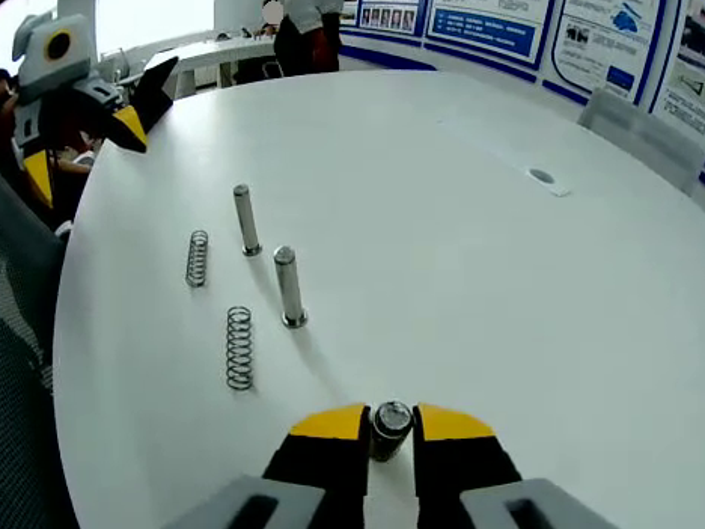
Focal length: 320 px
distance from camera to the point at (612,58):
43.2 inches
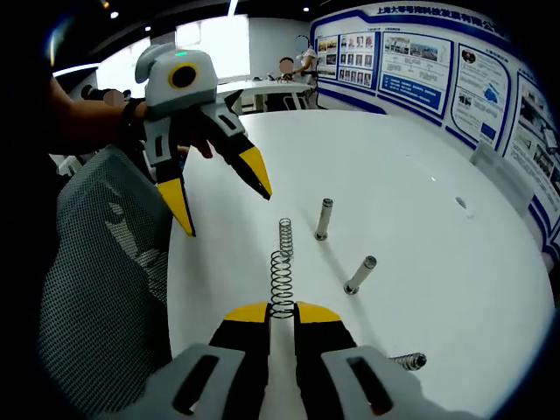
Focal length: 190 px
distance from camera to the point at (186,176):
13.5 inches
